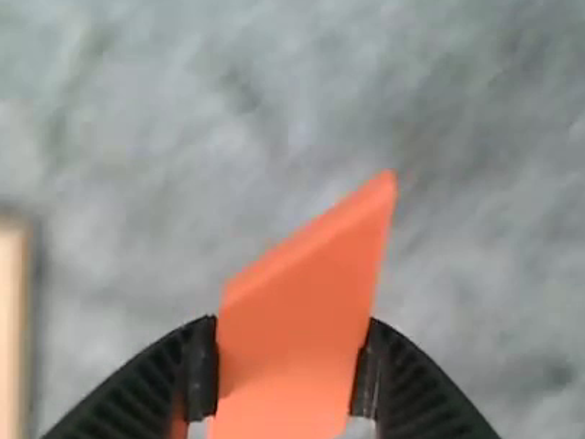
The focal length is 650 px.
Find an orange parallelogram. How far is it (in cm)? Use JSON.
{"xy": [293, 320], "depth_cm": 11.8}
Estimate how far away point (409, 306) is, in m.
0.182
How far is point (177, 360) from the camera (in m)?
0.116
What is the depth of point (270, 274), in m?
0.114
